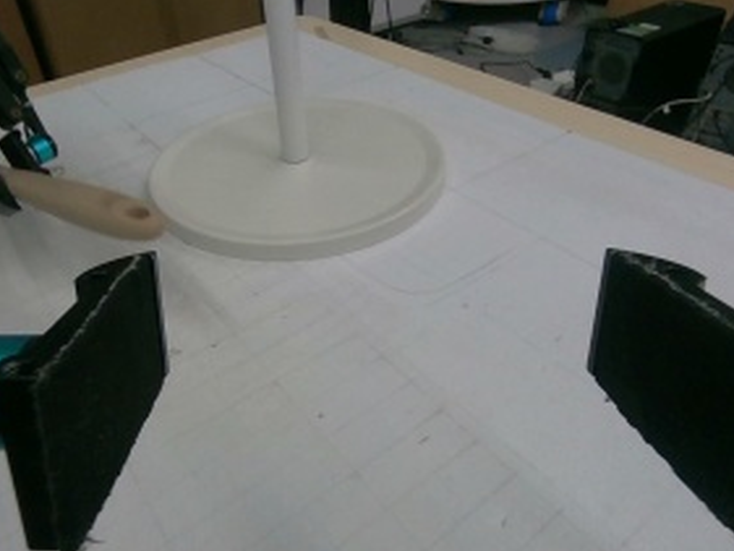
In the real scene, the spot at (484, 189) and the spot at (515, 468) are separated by 8 in, point to point.
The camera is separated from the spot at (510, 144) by 17 in.
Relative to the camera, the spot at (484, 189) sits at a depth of 15 in.
